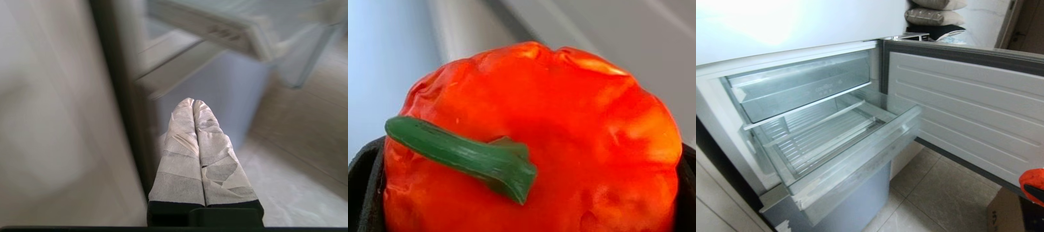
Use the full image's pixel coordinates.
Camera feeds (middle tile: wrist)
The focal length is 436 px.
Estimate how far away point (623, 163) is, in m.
0.088
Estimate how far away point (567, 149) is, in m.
0.087
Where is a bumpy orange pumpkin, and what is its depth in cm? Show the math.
Position in the image: (531, 196)
Edge pixels: (385, 176), (673, 211)
Apparent size = √((673 - 385)² + (211 - 176)²) = 290 px
True size ≈ 6.2 cm
Distance = focal length · true size / apparent size = 436 · 6.2 / 290 = 9.3 cm
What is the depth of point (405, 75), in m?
0.861
